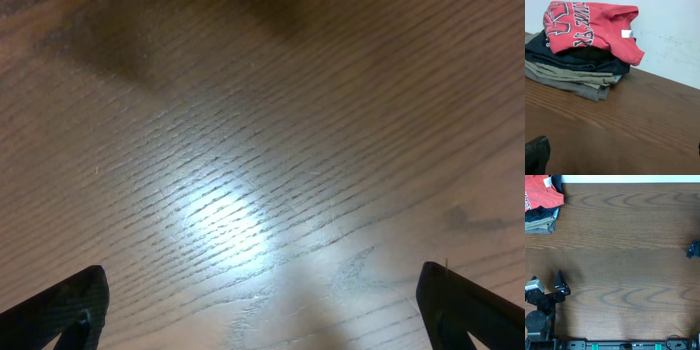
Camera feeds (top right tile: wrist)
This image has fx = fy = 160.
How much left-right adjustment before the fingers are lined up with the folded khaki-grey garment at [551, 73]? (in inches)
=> Left 7.0 inches
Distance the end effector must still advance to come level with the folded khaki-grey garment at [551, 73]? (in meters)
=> 0.286 meters
